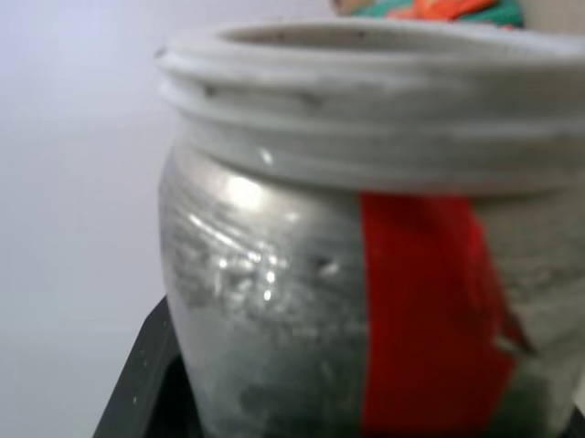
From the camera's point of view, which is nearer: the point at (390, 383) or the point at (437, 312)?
the point at (390, 383)
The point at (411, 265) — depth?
about 125 mm
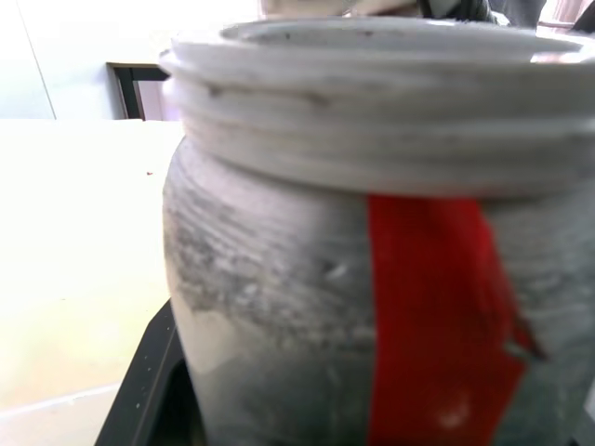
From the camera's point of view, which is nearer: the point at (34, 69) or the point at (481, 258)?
the point at (481, 258)
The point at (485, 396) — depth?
about 54 mm
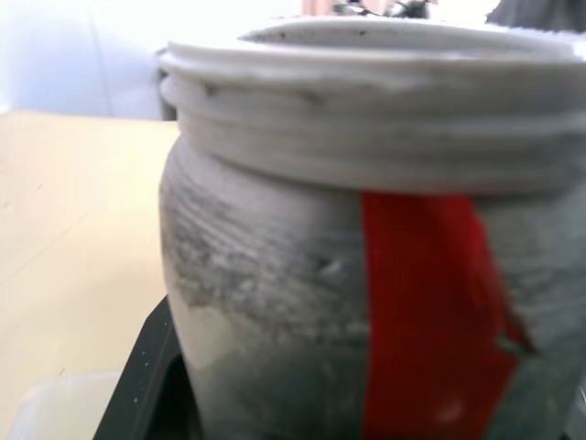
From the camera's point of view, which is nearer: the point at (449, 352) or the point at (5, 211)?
the point at (449, 352)
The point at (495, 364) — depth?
about 62 mm
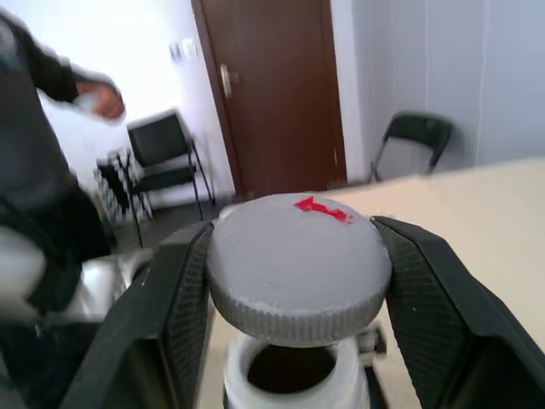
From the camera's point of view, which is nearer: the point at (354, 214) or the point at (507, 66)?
the point at (354, 214)
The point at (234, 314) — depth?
about 78 mm
